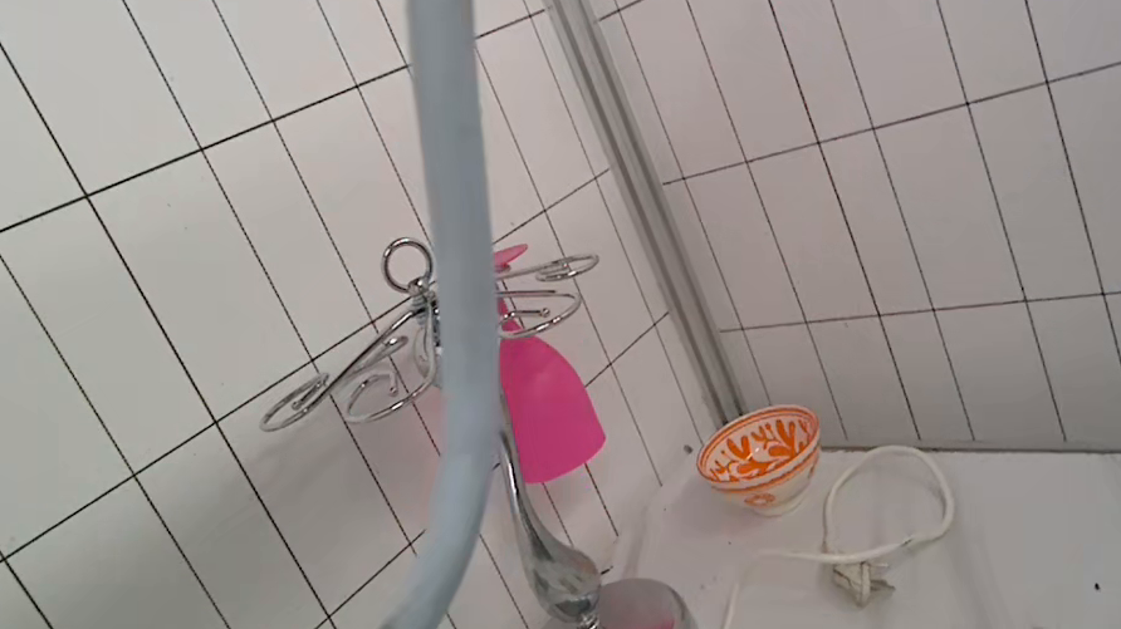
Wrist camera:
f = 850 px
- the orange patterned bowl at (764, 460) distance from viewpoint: 76.9 centimetres.
